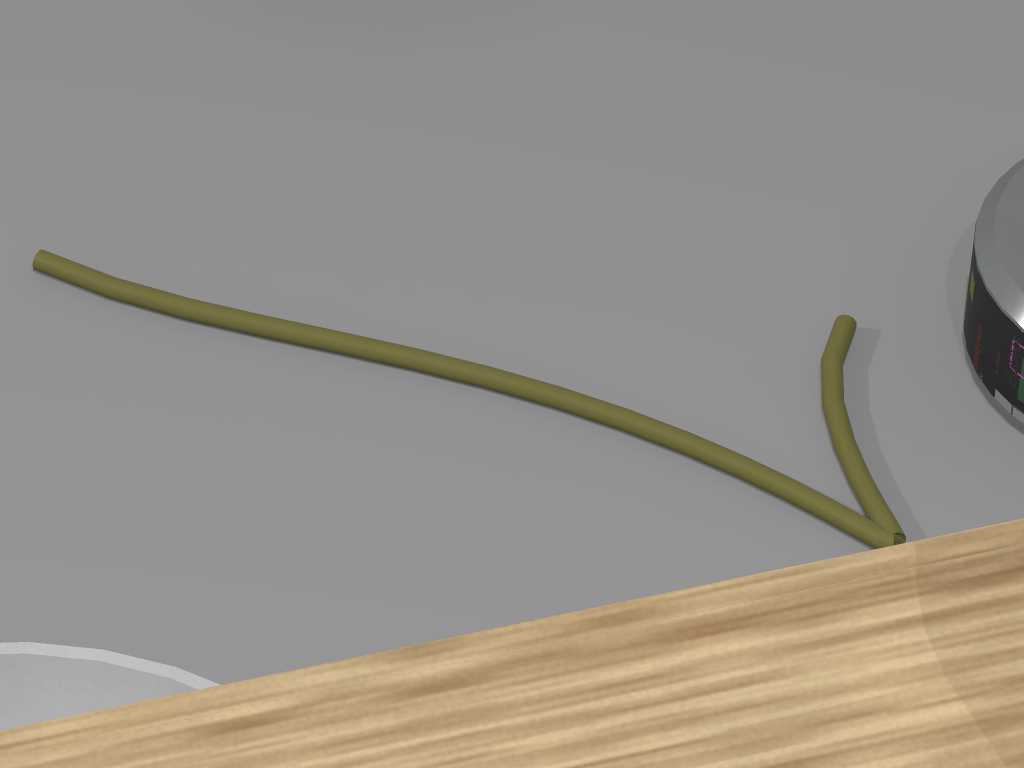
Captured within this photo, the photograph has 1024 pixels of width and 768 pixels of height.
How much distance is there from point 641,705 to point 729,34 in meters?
0.567

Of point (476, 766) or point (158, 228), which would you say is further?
point (158, 228)

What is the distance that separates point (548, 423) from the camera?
929mm

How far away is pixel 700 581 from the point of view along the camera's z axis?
2.937 ft

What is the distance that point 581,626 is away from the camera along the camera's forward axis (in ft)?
1.591

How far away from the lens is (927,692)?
1.569ft

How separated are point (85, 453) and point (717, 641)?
1.485ft

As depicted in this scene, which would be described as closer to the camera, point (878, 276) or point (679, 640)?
point (679, 640)

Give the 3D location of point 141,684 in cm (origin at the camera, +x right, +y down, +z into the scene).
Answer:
(-7.1, 5.7, 80.2)

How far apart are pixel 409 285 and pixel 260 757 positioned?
49.6cm

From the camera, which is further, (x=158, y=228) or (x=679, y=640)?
(x=158, y=228)

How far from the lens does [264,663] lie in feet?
2.875

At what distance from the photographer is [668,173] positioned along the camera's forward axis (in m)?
0.991

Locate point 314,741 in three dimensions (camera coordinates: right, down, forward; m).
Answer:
(-0.022, 0.040, 0.472)

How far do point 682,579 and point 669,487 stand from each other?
1.09 inches

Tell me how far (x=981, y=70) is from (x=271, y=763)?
0.581m

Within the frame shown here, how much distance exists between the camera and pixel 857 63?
3.350ft

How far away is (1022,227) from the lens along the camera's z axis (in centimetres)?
92.6

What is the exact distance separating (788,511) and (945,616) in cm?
42.4

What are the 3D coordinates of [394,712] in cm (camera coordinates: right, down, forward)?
(-1.3, 3.7, 47.5)

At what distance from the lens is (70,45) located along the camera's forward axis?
102.2 cm
